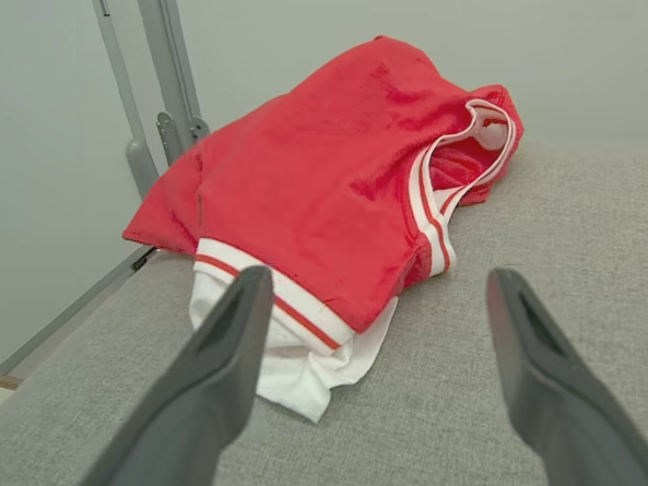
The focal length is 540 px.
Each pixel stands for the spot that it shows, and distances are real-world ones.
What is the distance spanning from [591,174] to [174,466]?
0.396m

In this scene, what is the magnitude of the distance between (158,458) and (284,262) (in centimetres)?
18.5

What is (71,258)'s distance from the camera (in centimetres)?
75.8

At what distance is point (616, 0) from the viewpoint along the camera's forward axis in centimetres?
63.6

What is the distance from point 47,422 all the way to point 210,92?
750mm

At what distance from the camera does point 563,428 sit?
0.244 feet

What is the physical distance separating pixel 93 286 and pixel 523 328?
804mm

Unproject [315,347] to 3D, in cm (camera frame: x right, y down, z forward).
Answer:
(-0.4, 4.7, 24.0)

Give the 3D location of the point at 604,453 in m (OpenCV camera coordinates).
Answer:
(0.038, 0.028, 0.068)

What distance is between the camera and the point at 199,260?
0.255 meters

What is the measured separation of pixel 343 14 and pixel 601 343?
65.8cm

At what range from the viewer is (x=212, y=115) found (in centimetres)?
94.3

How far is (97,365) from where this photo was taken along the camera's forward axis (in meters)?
0.285

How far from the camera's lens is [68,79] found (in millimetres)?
722

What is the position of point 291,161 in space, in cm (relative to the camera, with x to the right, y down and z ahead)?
(-1.8, -4.7, 30.9)

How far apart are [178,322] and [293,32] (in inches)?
24.85

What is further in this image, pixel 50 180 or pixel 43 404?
pixel 50 180

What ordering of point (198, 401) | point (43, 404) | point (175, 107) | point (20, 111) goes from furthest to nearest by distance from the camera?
point (175, 107) → point (20, 111) → point (43, 404) → point (198, 401)

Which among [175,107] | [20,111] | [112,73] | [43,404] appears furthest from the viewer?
[175,107]

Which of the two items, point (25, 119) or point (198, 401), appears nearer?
point (198, 401)

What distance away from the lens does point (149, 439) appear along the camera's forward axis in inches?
2.74

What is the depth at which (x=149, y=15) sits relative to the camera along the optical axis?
846mm

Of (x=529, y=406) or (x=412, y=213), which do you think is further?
(x=412, y=213)
